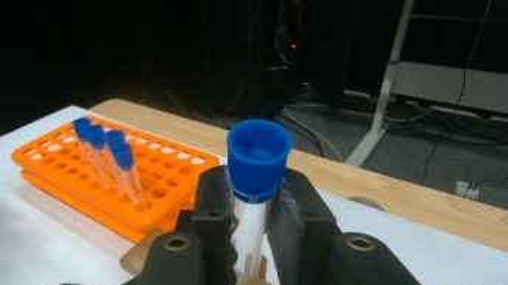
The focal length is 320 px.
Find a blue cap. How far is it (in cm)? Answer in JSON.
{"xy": [259, 138], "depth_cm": 7.2}
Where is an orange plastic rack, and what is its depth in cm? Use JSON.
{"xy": [172, 164], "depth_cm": 36.5}
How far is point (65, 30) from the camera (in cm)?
121.6
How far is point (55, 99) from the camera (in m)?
1.236
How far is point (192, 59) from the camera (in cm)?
155.9
